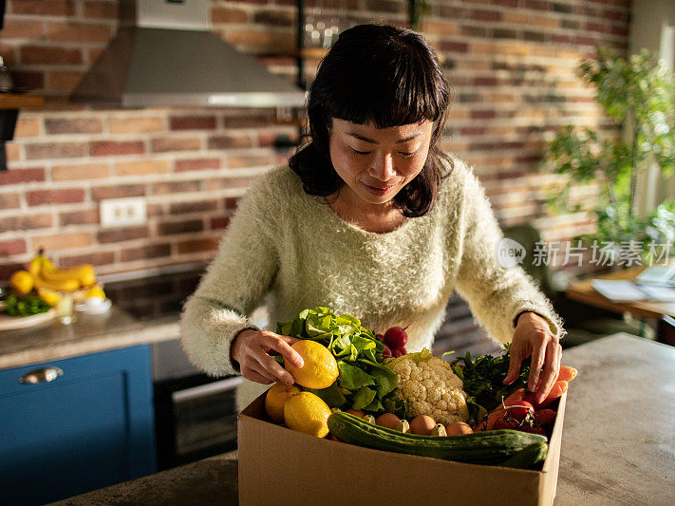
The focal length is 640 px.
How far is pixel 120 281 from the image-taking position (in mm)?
2492

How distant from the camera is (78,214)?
239 centimetres

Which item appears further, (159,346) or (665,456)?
(159,346)

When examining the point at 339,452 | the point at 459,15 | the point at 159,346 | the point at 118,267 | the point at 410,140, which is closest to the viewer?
the point at 339,452

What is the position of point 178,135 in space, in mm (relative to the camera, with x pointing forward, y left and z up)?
(2564, 634, 470)

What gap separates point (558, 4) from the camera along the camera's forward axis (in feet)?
12.7

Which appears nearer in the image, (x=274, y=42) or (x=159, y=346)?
(x=159, y=346)

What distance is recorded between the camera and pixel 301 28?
2.72 meters

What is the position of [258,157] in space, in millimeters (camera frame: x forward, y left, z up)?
(2779, 341, 415)

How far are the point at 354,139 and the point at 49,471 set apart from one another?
151 cm

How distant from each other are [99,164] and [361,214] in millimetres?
1427

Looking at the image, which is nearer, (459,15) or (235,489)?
(235,489)

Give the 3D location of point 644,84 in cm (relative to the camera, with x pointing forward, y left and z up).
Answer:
(362, -171, 94)

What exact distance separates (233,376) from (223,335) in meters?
1.23

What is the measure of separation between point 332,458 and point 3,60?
197 cm

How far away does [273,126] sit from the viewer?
2.80 meters

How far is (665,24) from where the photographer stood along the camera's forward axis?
162 inches

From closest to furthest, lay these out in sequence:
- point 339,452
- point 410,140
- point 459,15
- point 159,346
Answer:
point 339,452
point 410,140
point 159,346
point 459,15

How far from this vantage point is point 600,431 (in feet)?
4.25

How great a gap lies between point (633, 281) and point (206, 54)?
241 cm

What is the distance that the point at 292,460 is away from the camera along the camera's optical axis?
0.84 meters

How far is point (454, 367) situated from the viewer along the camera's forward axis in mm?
1077

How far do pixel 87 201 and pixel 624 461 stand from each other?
78.1 inches
